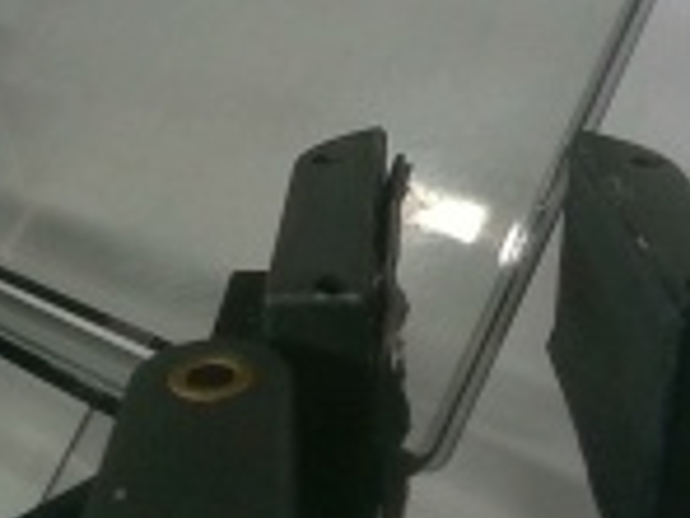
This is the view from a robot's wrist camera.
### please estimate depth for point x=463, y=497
Point x=463, y=497 sits about 140 millimetres away.

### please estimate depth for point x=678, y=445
Point x=678, y=445 sits about 74 millimetres away.

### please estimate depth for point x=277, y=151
Point x=277, y=151 sits about 182 millimetres away.

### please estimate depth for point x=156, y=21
Point x=156, y=21 sits about 215 millimetres away.

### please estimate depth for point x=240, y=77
Point x=240, y=77 sits about 195 millimetres away.

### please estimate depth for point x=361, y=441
Point x=361, y=441 sits about 75 millimetres away.

